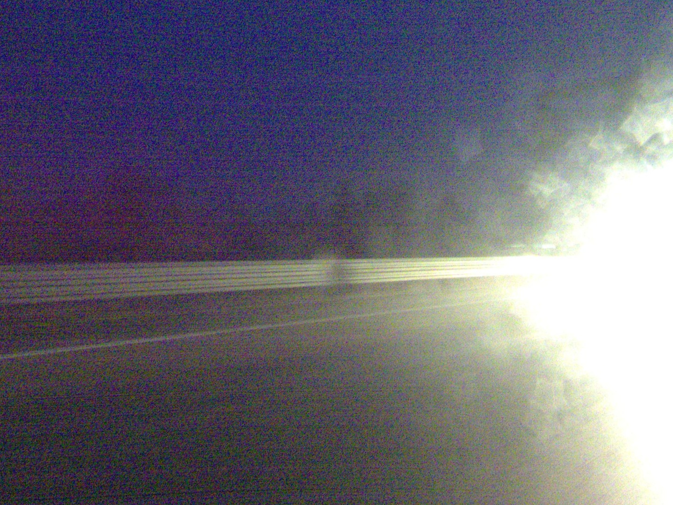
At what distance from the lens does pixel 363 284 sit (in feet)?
52.5

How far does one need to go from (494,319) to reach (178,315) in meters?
6.93

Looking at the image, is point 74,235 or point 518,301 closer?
point 518,301

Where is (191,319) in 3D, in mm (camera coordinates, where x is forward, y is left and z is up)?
(11266, 3360, -1523)

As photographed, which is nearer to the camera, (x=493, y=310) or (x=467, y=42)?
(x=467, y=42)

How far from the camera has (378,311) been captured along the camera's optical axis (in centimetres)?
1050

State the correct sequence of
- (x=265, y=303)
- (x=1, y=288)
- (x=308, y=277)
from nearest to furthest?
1. (x=1, y=288)
2. (x=265, y=303)
3. (x=308, y=277)

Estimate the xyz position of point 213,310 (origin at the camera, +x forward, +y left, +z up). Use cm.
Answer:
(1125, 285, -132)

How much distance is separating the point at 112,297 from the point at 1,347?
2048 millimetres

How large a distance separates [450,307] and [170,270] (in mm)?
6628

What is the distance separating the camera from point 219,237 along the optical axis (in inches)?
2724

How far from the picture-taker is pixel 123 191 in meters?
73.9

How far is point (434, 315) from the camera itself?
979 centimetres

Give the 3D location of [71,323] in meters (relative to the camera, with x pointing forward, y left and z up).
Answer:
(9.72, 5.22, -1.36)

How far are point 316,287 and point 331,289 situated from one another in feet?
1.72

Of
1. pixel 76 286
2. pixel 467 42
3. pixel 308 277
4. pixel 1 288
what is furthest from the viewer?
pixel 308 277

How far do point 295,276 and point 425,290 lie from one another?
4.69 m

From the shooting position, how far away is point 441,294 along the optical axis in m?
14.0

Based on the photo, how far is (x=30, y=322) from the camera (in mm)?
9378

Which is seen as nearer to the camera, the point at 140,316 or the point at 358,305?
the point at 140,316

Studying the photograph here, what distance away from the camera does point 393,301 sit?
40.6 ft

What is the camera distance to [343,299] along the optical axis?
1344 cm

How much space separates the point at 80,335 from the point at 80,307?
0.55 m
